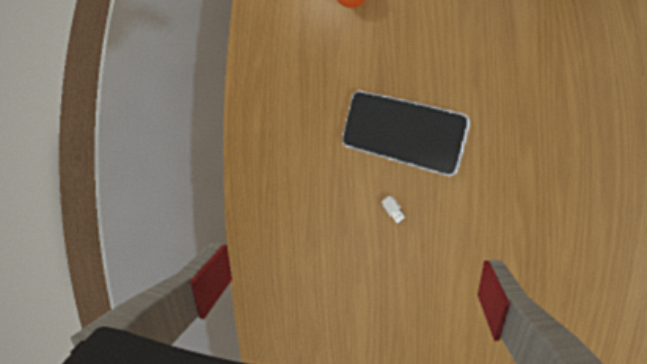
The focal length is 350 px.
**Check whether the distance from the camera to the phone located at x=407, y=132 exceeds 20 cm.
(1) No
(2) Yes**
2

**Depth estimate for the USB stick located at x=393, y=209, please.
(1) 18.6 cm
(2) 39.8 cm
(3) 85.1 cm
(4) 181.8 cm**
2

**What's the distance to the surface at x=343, y=171 from the camera position?
(1) 43.7 cm
(2) 89.9 cm**
1

**What's the distance to the surface at x=464, y=163 from the camera position?
(1) 58.7 cm
(2) 35.8 cm
(3) 96.1 cm**
2

**How far is the surface at x=328, y=151 from where the picture was taken?
(1) 44.6 cm
(2) 23.8 cm
(3) 12.7 cm**
1

